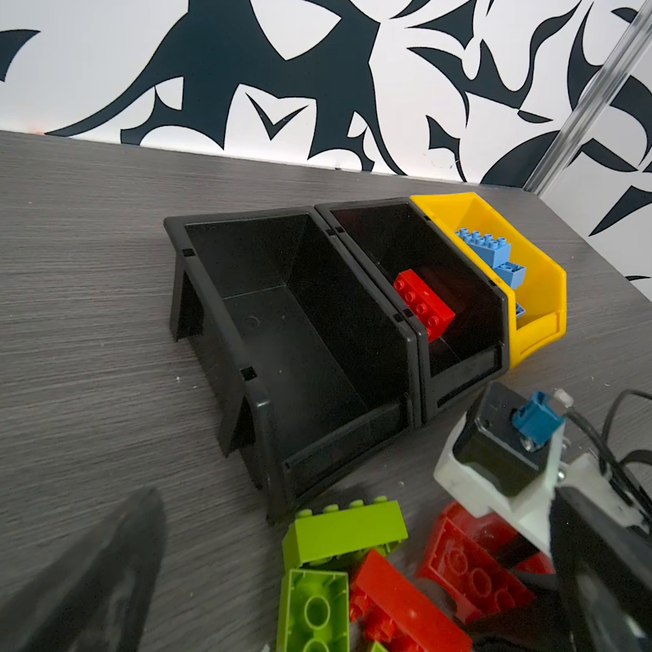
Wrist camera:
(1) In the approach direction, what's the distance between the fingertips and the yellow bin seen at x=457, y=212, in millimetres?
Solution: 399 millimeters
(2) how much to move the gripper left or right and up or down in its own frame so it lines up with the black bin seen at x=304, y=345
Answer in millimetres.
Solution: left: 36 millimeters / down: 101 millimeters
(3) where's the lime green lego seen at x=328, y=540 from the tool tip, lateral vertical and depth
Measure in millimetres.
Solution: left: 11 millimeters / down: 117 millimeters / forward: 69 millimeters
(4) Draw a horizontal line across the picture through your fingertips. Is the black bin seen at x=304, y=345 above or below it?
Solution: above
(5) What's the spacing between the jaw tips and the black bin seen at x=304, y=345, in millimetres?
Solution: 240 millimeters
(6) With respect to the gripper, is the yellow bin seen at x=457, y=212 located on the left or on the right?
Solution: right
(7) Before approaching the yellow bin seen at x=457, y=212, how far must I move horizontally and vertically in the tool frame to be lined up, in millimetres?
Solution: right: 133 millimeters / down: 51 millimeters
